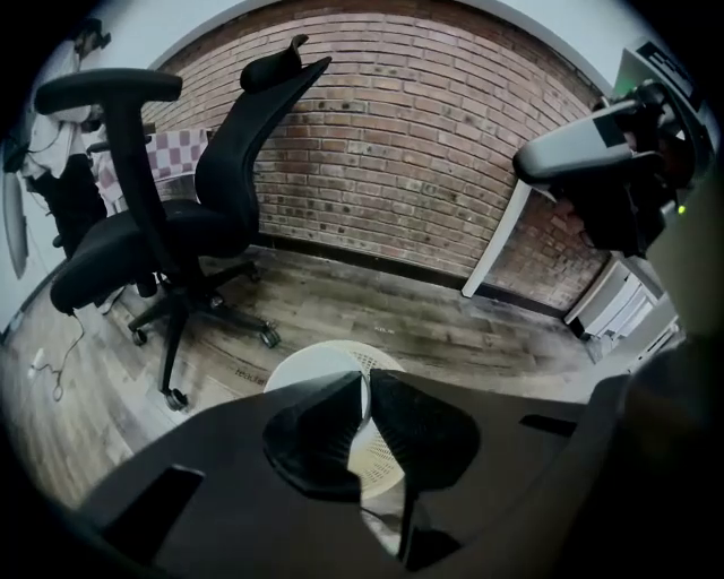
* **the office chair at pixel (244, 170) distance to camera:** 32.5 cm
